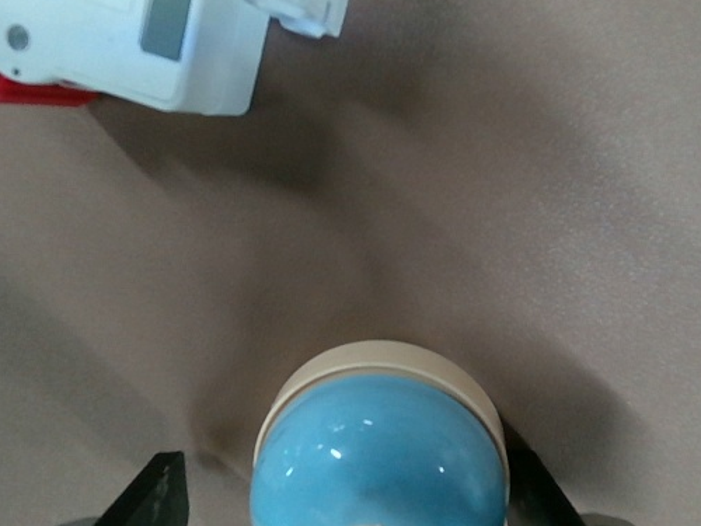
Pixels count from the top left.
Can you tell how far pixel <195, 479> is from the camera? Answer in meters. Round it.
It's 0.15 meters away.
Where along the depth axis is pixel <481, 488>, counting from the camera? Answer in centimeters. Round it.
Maybe 11 centimeters.
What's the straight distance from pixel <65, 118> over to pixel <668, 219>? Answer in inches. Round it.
About 6 inches apart.
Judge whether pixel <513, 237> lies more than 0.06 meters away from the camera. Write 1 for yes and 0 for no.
1
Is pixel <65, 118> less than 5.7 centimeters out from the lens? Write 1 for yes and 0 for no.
0
